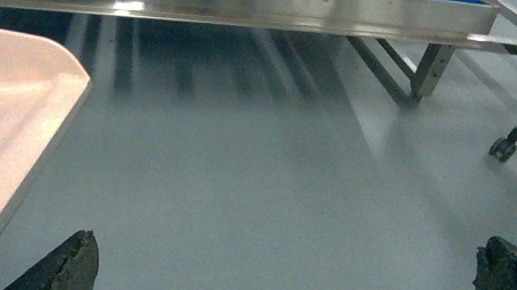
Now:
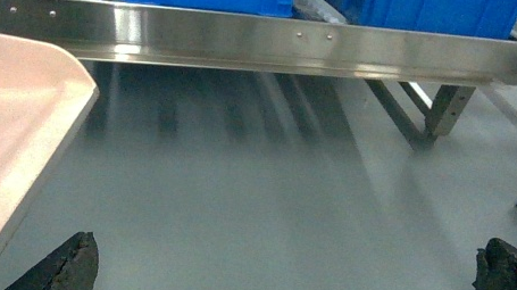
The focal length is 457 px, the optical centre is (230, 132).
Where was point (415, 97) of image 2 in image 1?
[401, 63]
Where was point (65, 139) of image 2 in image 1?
moved
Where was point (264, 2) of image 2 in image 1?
out of view
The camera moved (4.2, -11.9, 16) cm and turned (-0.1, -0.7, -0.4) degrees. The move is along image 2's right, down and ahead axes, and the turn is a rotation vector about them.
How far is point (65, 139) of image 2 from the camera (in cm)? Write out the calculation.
Same point in image 1: it moved, so can't triangulate
Depth ≈ 25.4 cm
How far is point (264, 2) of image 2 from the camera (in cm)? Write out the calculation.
Same point in image 1: out of view, so can't triangulate
Depth ≈ 87.8 cm
